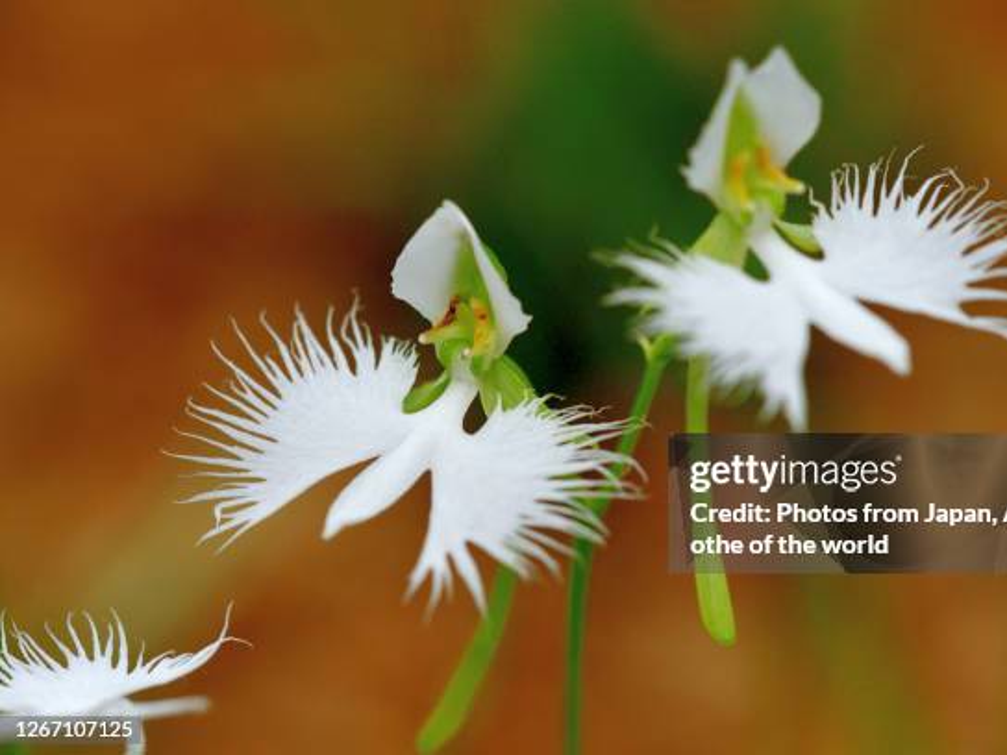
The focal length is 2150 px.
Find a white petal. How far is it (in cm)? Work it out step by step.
Position in the image: (300, 419)
Edge pixels: (189, 500), (398, 343)
Apparent size = sqrt((398 - 189)^2 + (500 - 343)^2) = 261 px
Real size ≈ 1.8 cm
Depth = focal length * real size / apparent size = 2150 * 1.8 / 261 = 14.8 cm
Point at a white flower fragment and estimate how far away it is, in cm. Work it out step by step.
Position in the image: (402, 448)
Edge pixels: (191, 408), (624, 493)
Apparent size = sqrt((624 - 191)^2 + (493 - 408)^2) = 441 px
Real size ≈ 3.0 cm
Depth = focal length * real size / apparent size = 2150 * 3.0 / 441 = 14.6 cm
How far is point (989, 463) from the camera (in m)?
0.154
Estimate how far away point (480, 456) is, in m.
0.141
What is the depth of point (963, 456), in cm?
15.7
